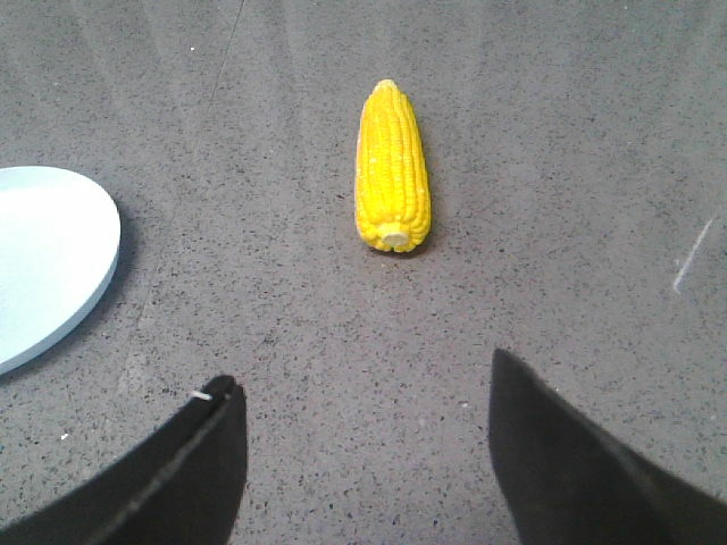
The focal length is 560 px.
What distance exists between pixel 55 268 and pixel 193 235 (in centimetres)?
9.1

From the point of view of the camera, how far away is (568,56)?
53.9cm

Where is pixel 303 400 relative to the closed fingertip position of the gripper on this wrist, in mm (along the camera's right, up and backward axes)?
(-35, -48, -200)

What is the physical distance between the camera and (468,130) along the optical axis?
471 mm

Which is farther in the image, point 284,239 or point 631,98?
point 631,98

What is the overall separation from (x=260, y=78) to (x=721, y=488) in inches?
18.37

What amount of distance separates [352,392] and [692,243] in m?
0.25

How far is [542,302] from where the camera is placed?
355mm

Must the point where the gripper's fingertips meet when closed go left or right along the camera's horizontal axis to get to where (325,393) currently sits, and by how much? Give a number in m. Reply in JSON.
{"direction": "left", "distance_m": 0.023}

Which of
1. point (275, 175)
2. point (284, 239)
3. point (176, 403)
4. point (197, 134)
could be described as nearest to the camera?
point (176, 403)

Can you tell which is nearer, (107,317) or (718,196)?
(107,317)

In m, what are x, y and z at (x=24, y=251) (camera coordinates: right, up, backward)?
(-0.231, 0.005, -0.389)

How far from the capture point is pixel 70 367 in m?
0.33

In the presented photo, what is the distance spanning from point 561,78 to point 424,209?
24.7 cm

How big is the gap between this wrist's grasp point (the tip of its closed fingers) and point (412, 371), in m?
0.21

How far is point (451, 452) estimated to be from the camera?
11.61 inches

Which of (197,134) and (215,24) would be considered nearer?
(197,134)

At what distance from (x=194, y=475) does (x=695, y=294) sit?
1.177 feet

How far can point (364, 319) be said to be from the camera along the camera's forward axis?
35.1 cm

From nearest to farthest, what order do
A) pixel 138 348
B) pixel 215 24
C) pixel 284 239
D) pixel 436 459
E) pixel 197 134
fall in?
1. pixel 436 459
2. pixel 138 348
3. pixel 284 239
4. pixel 197 134
5. pixel 215 24

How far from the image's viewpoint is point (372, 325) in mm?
348

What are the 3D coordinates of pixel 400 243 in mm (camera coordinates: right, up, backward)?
(26, 10, -362)

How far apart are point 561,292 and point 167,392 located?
24.8 cm

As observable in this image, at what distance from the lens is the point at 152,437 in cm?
8.8

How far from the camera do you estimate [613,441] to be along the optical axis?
0.278 ft

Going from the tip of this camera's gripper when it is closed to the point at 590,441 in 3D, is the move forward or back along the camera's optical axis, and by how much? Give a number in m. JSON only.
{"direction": "back", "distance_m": 0.034}

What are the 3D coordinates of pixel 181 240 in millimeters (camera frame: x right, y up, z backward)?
(-127, 14, -398)
